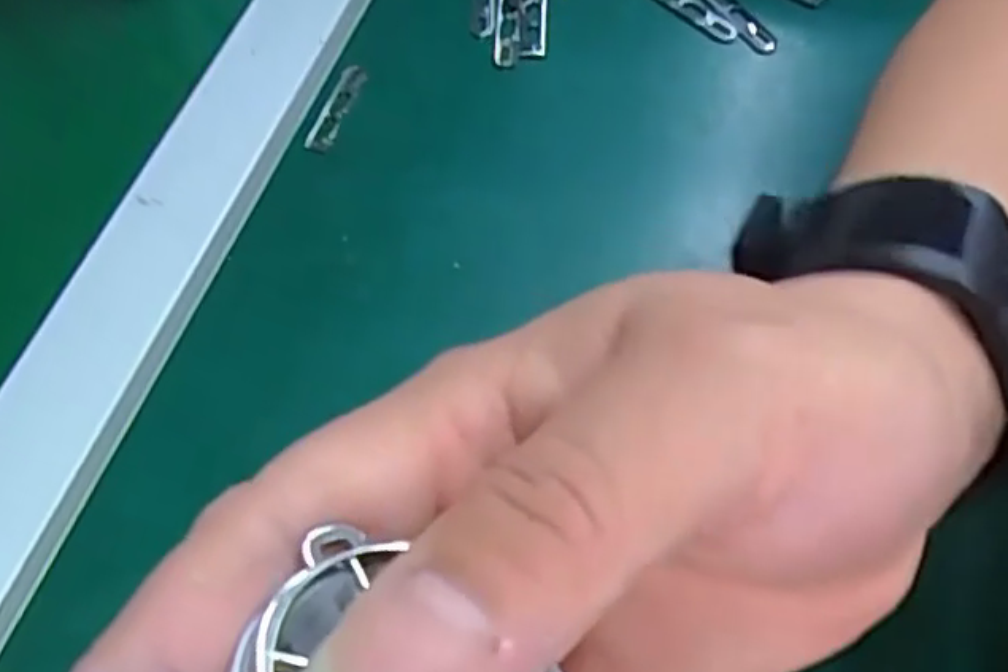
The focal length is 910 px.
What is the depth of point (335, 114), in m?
0.342
